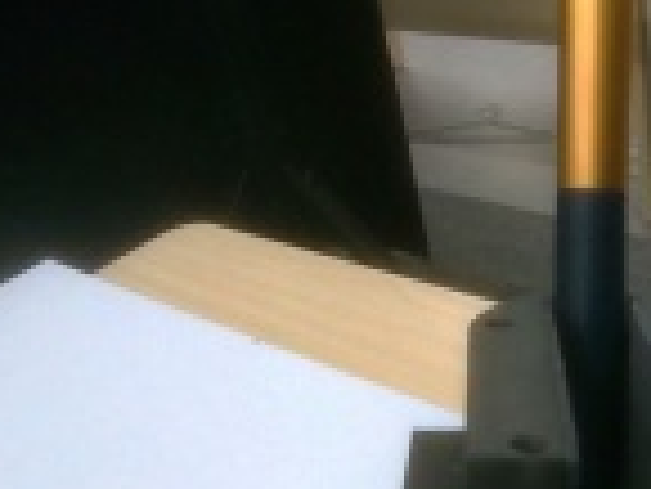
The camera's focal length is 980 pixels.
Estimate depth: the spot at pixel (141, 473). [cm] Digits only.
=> 41.1
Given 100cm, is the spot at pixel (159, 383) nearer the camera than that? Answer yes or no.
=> yes
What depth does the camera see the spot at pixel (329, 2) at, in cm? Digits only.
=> 137.0
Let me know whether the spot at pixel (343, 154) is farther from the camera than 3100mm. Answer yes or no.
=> no
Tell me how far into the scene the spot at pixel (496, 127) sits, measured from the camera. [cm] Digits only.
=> 237.5
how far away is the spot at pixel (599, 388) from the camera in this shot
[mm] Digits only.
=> 91
